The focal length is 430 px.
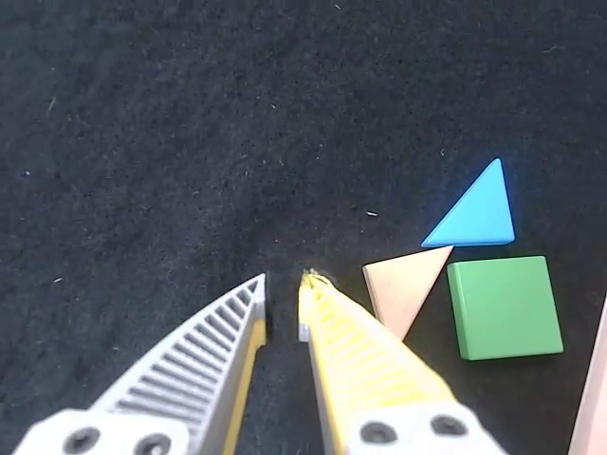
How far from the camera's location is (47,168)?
0.17 m

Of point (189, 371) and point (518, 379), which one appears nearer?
point (189, 371)

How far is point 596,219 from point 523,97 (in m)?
0.06

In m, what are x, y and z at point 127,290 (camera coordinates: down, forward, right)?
(0.025, 0.157, -0.060)

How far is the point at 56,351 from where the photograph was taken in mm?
152

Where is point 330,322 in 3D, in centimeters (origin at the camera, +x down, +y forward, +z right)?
(2.6, 11.2, 1.0)

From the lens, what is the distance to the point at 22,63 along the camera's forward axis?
0.581 feet

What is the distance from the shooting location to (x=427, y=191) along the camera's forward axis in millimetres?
169

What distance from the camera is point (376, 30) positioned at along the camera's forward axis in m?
0.18

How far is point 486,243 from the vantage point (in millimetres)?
160

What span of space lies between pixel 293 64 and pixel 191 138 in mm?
53

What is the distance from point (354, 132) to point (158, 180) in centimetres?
7.9

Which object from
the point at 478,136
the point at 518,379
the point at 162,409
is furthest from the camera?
the point at 478,136

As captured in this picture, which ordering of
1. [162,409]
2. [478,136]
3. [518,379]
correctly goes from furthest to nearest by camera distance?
[478,136] > [518,379] > [162,409]

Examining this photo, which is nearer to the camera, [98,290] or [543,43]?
[98,290]

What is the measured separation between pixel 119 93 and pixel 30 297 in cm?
8.5

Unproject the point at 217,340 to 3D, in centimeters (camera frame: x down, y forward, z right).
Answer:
(2.8, 10.2, -1.8)

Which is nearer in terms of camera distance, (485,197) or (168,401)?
(168,401)

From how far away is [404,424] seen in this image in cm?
7.4

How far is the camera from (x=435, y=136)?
17.5cm

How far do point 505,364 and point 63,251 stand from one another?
166mm

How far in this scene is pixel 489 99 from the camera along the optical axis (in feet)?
0.59

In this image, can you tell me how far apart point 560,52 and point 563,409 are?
144 millimetres
